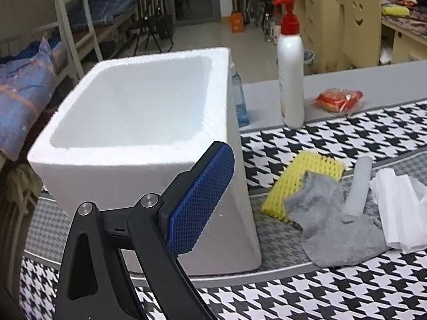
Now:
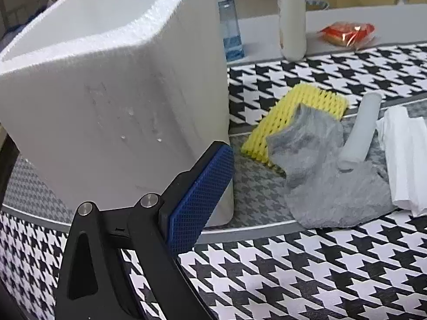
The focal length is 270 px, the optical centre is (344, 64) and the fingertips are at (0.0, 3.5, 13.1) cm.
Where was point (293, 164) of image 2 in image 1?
[306, 220]
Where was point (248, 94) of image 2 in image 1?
[258, 159]
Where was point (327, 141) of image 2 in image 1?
[331, 199]
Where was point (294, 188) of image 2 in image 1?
[309, 238]
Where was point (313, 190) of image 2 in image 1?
[324, 238]
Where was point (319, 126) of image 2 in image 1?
[324, 188]
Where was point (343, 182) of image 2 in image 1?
[347, 231]
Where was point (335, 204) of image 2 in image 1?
[343, 248]
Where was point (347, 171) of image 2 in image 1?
[349, 222]
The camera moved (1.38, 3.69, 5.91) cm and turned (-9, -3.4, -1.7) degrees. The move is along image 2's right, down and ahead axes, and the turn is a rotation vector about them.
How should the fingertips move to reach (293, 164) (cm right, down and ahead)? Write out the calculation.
In image 1: (306, 220)
Lens distortion: too large to triangulate
Estimated depth ~ 20.5 cm
Right of the camera ~ -4.2 cm
Down from the camera ~ 8.1 cm
From the fingertips = (right, down, depth) - fingertips = (-4.2, 8.1, 20.5) - (0.0, 3.5, 13.1) = (-4.2, 4.6, 7.4) cm
Would the fingertips close on that exact spot? no
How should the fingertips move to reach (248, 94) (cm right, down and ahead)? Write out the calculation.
In image 1: (258, 159)
Lens distortion: too large to triangulate
Estimated depth ~ 30.5 cm
Right of the camera ~ -11.4 cm
Down from the camera ~ 3.5 cm
From the fingertips = (right, down, depth) - fingertips = (-11.4, 3.5, 30.5) - (0.0, 3.5, 13.1) = (-11.4, 0.0, 17.4) cm
Would the fingertips close on that exact spot? no
